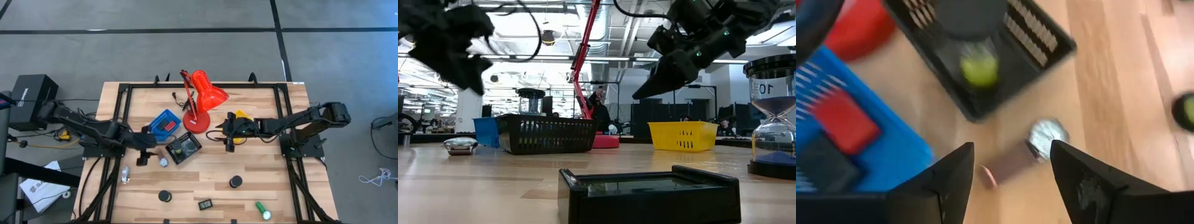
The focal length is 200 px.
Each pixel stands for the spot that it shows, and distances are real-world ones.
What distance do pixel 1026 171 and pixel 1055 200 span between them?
38 millimetres

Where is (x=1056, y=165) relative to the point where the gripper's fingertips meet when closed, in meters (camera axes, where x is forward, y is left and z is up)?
(-0.012, -0.019, -0.006)

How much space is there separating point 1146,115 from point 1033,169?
136mm

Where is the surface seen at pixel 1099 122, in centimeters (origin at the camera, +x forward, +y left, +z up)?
(21.0, -10.8, -0.9)

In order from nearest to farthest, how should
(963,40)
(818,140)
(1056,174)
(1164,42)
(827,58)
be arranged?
(1056,174)
(963,40)
(827,58)
(818,140)
(1164,42)

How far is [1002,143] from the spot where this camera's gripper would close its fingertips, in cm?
9.5

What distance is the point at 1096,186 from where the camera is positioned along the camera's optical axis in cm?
6.7

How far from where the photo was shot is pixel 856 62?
22.5cm

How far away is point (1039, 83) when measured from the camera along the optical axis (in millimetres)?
221

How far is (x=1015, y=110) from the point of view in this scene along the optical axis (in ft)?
0.697

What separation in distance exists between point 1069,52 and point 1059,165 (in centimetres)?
11.2

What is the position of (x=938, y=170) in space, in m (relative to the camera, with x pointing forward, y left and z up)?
(0.071, 0.020, -0.020)

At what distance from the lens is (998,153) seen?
0.201m

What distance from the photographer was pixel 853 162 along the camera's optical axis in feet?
0.620

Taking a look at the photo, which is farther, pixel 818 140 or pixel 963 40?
pixel 818 140

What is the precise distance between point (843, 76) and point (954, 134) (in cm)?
10.6

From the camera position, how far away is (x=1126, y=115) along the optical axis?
0.213 metres

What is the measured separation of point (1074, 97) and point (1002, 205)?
0.133 m

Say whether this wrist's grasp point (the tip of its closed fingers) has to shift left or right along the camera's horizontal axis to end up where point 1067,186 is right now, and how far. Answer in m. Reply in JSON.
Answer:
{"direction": "right", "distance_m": 0.021}

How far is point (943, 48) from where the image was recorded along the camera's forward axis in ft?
0.750

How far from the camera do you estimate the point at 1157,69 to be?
0.744ft

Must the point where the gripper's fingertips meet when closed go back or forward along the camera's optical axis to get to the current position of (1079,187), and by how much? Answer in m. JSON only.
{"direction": "back", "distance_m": 0.032}

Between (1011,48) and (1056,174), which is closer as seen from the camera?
(1056,174)

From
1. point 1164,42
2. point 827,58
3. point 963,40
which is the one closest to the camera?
point 963,40

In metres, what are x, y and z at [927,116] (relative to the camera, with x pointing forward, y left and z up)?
(0.210, 0.073, -0.003)

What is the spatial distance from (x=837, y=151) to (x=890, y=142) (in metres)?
0.045

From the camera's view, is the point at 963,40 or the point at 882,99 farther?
the point at 882,99
